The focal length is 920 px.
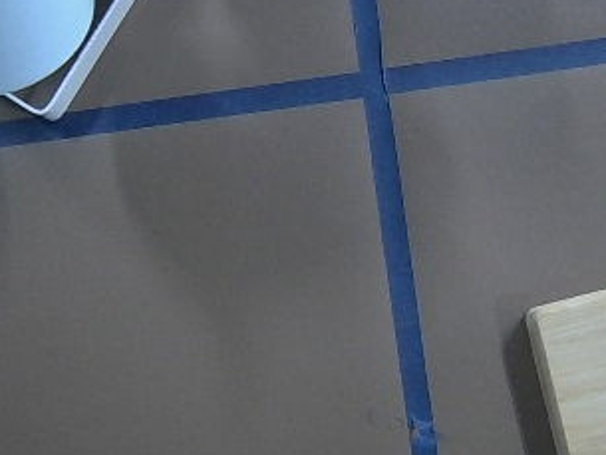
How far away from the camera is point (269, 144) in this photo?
1.153ft

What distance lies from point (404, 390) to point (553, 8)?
0.154 m

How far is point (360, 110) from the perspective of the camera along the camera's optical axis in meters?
0.351

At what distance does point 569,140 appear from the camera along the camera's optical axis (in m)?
0.348

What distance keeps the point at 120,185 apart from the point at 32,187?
0.032 metres

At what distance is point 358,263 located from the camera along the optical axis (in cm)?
34.6

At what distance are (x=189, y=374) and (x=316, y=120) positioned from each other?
10.6 cm

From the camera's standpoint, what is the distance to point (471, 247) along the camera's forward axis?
1.135 ft

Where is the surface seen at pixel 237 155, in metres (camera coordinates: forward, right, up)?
(0.351, -0.024, 0.027)

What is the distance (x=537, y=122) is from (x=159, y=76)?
0.143 m

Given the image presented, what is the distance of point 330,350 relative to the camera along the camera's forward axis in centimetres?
34.4

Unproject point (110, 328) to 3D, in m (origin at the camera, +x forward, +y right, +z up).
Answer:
(0.346, -0.072, -0.038)

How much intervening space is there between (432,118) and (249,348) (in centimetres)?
11.1

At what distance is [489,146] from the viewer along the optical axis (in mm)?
349

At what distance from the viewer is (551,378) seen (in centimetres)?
32.9

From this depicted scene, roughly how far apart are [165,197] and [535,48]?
150 mm

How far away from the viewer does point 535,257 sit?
13.57 inches

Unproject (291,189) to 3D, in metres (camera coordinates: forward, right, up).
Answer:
(0.350, -0.004, 0.014)
